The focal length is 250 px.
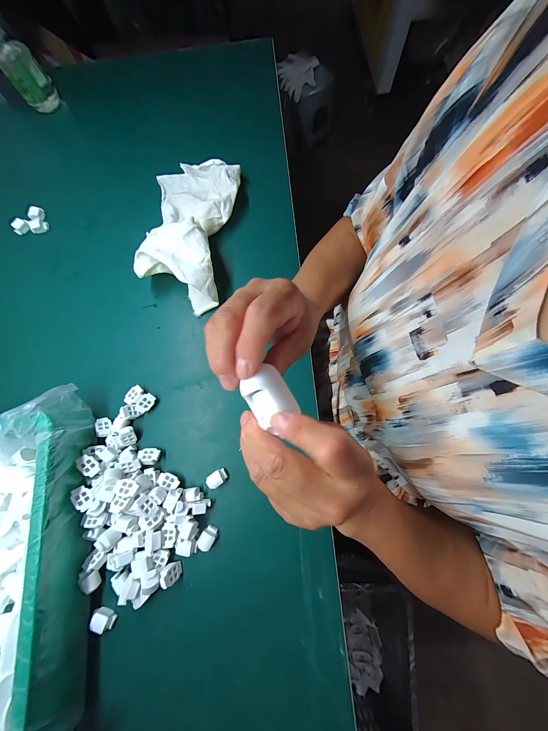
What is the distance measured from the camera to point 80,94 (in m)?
0.51

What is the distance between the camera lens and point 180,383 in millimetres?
361

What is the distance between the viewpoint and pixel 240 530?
0.31m

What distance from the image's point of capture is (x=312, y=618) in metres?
0.28

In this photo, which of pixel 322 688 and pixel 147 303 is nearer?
pixel 322 688

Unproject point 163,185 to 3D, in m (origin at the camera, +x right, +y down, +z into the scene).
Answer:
(-0.189, -0.306, 0.439)

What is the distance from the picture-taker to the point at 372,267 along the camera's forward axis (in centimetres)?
24.6

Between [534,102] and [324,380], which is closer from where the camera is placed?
[534,102]

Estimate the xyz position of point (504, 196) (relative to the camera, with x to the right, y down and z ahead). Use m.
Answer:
(0.136, -0.099, 0.146)

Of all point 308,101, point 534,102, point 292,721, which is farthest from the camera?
point 308,101

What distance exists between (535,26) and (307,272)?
18.9 cm

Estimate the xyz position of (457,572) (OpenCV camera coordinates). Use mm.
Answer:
(156, 177, 204)

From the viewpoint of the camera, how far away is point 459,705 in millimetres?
837

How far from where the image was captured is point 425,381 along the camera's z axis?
0.20 metres

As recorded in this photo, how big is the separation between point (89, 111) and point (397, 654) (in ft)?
4.81

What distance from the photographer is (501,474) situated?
0.517 feet

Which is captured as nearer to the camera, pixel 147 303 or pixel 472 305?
pixel 472 305

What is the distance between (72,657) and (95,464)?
0.20 meters

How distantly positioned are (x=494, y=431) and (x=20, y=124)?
888mm

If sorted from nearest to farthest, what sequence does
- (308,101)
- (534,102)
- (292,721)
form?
1. (534,102)
2. (292,721)
3. (308,101)

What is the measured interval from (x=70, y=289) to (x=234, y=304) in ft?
1.38

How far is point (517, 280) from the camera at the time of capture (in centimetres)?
14.4

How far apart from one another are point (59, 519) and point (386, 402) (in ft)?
1.21
